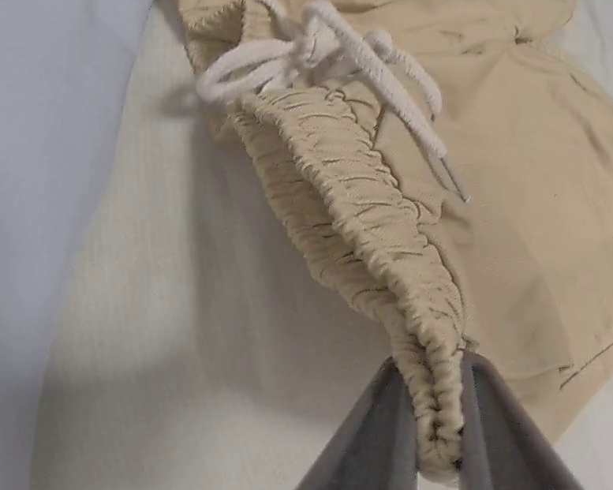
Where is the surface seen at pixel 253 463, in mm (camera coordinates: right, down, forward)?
(-20, 71, 134)

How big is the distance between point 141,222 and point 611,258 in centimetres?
28.6

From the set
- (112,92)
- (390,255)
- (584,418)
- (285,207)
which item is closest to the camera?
(390,255)

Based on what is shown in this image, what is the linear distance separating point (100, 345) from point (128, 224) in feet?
0.132

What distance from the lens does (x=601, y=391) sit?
217 millimetres

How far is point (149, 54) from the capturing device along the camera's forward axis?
159 mm

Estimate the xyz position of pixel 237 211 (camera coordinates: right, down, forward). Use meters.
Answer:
(-0.026, -0.012, 0.159)

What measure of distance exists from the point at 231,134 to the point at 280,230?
4.2cm

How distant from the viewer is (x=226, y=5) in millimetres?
159

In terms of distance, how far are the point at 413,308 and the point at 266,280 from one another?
0.076 meters

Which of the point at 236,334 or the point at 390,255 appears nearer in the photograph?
the point at 390,255

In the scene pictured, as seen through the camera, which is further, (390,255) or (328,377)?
(328,377)

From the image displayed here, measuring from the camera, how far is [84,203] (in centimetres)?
12.9

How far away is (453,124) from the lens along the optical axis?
0.692 ft

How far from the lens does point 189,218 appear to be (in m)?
0.151

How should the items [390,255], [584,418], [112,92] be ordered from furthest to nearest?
[584,418] > [112,92] > [390,255]

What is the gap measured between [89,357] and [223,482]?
2.16 inches

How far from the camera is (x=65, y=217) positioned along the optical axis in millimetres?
121

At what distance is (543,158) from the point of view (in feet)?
0.799

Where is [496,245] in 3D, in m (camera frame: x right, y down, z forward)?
(0.097, 0.003, 0.198)

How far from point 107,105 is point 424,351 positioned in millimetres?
128

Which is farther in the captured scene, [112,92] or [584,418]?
[584,418]

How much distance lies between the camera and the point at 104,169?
0.137 metres
